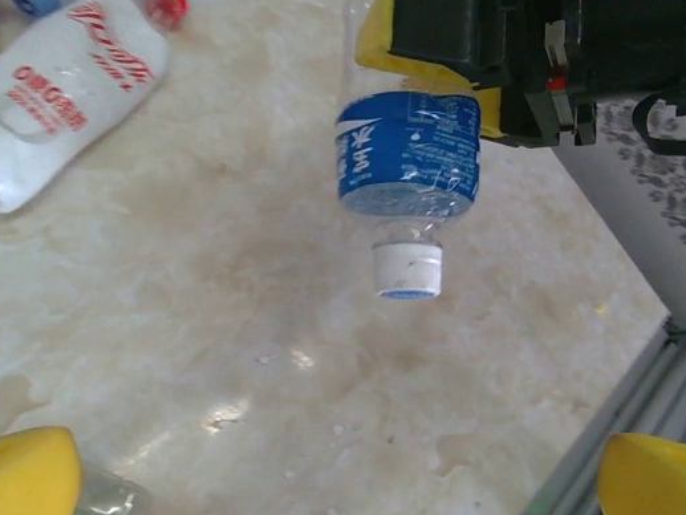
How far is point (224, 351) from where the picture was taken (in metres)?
0.358

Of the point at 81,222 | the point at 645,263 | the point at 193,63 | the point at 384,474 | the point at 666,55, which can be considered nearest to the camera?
the point at 666,55

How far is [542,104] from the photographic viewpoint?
21.7 cm

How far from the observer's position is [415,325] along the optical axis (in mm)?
436

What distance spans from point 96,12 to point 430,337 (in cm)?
35.1

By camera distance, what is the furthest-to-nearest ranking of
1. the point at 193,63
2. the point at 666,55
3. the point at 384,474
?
1. the point at 193,63
2. the point at 384,474
3. the point at 666,55

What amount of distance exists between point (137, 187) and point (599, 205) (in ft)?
1.767

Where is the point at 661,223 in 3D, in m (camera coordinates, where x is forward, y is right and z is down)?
(0.604, 0.367, -0.039)

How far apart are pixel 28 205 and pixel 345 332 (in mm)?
238

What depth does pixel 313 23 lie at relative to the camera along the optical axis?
52.3 centimetres

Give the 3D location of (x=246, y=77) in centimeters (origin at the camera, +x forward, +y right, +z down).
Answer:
(45.9, -8.5, -15.8)

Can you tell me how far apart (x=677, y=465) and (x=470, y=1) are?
0.585 feet

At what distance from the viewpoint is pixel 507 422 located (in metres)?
0.439

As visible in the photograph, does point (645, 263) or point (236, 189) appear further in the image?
point (645, 263)

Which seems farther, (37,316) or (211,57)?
(211,57)

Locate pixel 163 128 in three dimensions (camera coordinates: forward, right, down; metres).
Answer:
(0.404, -0.139, -0.100)

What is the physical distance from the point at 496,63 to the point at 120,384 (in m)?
0.278

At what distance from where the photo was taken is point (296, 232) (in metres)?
0.419

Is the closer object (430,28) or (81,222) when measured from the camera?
(430,28)

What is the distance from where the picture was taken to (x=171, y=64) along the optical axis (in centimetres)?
43.0

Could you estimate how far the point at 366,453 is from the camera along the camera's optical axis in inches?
14.71

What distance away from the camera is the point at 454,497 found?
1.281 ft

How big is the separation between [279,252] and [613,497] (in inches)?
13.11
